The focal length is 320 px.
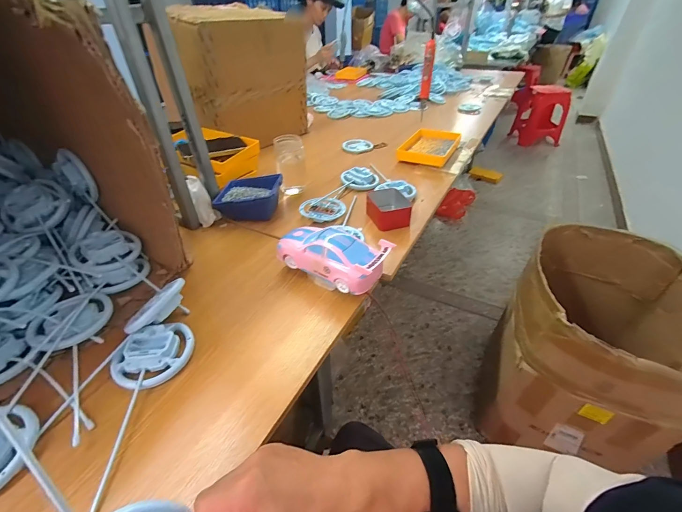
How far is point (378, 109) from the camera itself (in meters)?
1.345

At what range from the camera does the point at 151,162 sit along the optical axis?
476 millimetres

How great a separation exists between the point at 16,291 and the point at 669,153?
166.2cm

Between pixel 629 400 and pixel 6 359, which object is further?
pixel 629 400

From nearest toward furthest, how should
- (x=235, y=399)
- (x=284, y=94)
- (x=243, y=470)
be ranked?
(x=243, y=470)
(x=235, y=399)
(x=284, y=94)

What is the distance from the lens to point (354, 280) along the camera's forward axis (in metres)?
0.484

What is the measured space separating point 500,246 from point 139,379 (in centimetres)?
169.2

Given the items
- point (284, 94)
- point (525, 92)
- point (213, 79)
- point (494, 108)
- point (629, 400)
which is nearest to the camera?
point (629, 400)

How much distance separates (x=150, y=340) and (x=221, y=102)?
73.2 cm

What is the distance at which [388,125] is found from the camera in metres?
1.225

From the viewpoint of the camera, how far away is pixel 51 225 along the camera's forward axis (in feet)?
1.827

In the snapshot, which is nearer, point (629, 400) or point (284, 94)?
point (629, 400)

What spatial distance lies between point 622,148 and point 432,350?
3.459 ft

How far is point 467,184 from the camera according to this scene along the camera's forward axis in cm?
205.2

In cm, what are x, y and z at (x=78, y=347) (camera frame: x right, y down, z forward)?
(-38.2, 13.3, 45.9)

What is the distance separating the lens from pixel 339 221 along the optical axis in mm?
710

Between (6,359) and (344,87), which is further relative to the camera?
(344,87)

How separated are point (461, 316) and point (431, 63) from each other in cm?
100.8

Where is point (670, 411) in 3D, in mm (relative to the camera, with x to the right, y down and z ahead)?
(709, 335, 678)

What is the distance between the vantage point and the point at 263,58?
911mm

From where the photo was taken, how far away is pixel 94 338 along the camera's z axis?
0.469m

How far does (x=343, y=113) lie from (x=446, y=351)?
1086 millimetres

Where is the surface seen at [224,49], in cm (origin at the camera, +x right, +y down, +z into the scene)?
(-30.7, -54.4, 83.2)
